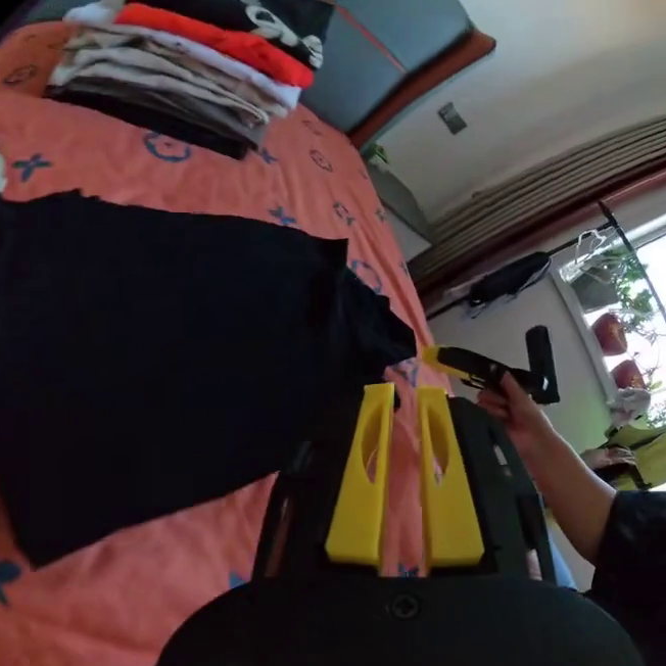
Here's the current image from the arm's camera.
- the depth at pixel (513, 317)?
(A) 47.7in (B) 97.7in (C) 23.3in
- A
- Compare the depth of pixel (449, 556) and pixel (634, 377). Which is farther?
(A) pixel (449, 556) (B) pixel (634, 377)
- B
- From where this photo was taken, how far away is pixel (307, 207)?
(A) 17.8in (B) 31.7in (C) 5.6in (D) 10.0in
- A
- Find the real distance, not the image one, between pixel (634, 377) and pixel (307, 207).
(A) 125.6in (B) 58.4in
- B
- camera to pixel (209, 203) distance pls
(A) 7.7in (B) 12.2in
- B
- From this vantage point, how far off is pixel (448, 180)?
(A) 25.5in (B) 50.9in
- B
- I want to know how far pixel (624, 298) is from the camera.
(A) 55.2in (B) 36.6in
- B
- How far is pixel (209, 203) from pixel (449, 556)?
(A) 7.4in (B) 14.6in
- B
